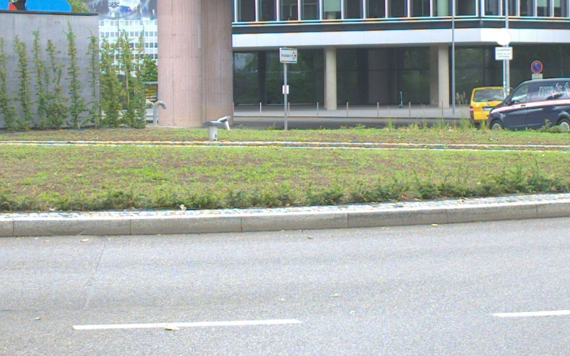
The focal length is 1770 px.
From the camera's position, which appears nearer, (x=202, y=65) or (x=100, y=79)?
(x=100, y=79)

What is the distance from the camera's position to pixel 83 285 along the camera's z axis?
14506mm

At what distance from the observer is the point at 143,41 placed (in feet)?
120

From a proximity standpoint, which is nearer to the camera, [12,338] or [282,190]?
[12,338]

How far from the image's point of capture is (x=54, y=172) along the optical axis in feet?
75.5

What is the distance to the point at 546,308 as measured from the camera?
43.1 feet

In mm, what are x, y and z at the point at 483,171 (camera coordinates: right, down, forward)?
(2739, -82, 24440)

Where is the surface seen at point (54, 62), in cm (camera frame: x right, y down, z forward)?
(-452, -226, 3460)

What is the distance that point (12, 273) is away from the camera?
50.1 feet

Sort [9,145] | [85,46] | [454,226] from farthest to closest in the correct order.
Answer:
[85,46], [9,145], [454,226]

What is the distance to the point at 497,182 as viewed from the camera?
72.5 ft

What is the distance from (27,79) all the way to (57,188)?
521 inches

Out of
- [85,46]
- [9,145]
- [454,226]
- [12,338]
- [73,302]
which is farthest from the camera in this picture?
[85,46]

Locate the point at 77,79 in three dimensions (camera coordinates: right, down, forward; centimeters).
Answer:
(-416, -197, 3543)

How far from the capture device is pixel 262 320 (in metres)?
12.3

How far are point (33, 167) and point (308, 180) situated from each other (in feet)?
12.1

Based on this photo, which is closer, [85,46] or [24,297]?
[24,297]

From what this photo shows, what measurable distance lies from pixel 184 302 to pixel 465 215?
22.9ft

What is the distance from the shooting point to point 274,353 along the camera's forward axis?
10514 mm

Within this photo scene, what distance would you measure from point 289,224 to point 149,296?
213 inches

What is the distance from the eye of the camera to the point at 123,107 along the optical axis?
35.6 metres

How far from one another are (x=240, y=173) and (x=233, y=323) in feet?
37.3

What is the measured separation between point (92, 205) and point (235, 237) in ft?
7.63
